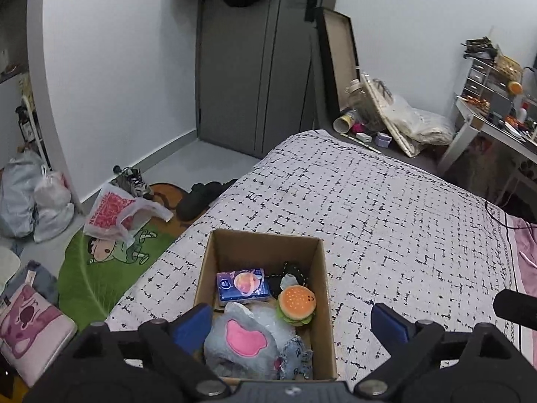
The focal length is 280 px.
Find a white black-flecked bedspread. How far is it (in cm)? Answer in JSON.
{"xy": [387, 222], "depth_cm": 56.0}
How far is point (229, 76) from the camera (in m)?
1.32
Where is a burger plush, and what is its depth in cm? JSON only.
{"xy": [297, 302], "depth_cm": 35.1}
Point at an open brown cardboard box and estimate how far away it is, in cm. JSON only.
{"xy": [321, 275], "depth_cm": 35.6}
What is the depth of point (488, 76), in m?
0.70
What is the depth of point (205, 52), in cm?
126.9
